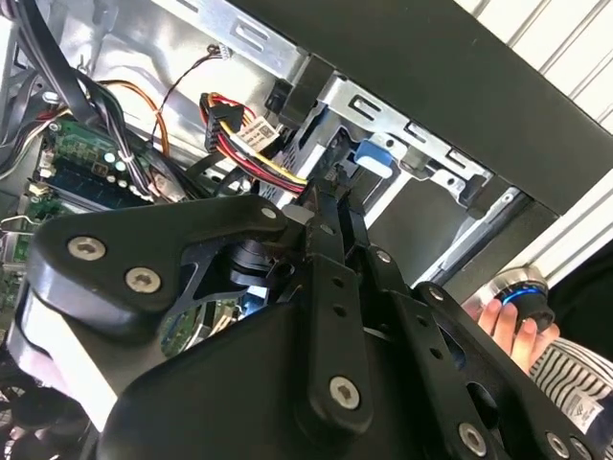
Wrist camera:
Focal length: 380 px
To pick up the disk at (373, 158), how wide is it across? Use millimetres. ~11 mm
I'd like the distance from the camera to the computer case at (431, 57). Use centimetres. ~12.6 cm
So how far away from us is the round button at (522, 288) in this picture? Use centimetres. ~41.6 cm
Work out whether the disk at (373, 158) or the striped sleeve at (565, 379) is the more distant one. the striped sleeve
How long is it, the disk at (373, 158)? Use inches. ~0.7 in
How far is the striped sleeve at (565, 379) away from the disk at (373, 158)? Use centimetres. ~75.9 cm
